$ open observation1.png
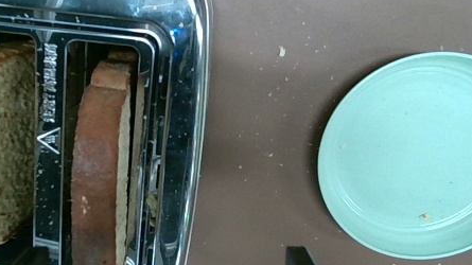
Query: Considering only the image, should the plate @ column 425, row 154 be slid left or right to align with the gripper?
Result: left
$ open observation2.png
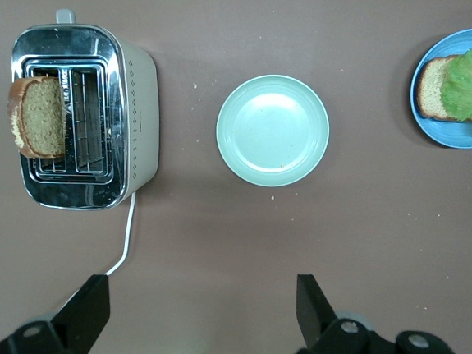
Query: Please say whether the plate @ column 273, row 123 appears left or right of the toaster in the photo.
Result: right
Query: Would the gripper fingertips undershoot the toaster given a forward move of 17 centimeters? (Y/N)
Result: Y
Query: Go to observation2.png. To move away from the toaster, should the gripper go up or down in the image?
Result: down
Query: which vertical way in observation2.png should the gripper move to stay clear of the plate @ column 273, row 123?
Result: down
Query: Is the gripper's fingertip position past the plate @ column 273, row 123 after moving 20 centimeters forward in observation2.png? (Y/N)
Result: N
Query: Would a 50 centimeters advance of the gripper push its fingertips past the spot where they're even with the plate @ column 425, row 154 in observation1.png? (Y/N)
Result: Y
